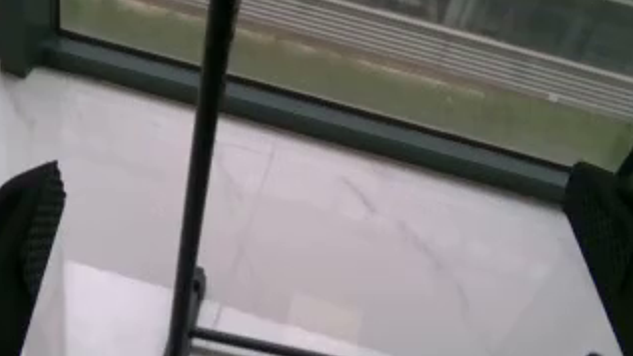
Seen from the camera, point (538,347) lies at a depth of 1.20m.
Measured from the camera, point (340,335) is 1.11m away.
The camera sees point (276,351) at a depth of 1.03m.
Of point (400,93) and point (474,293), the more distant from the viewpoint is point (400,93).
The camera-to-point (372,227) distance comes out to 1.32m.
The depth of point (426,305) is 1.21m.
